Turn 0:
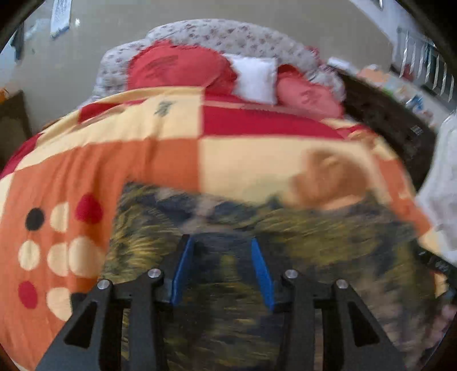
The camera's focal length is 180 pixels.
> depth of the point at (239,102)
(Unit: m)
Roughly 0.30m from the viewpoint.
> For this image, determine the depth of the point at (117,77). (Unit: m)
Maybe 0.52m.
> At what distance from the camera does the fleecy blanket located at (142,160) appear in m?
The fleecy blanket located at (142,160) sits about 0.16m away.
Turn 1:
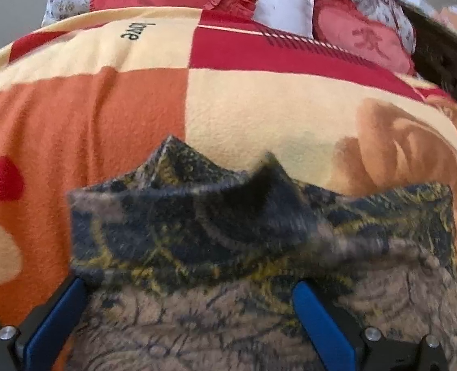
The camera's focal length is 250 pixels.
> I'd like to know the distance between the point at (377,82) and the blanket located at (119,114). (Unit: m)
It comes to 0.23m.
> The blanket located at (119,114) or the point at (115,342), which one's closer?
Looks like the point at (115,342).
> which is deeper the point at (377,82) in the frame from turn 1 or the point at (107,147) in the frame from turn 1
It's the point at (377,82) in the frame from turn 1.
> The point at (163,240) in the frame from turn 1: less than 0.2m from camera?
yes
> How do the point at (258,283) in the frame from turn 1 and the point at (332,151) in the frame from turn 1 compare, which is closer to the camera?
The nearer one is the point at (258,283) in the frame from turn 1.
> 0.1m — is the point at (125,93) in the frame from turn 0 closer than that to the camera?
no
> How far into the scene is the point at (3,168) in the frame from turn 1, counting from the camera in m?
Maybe 0.09m.
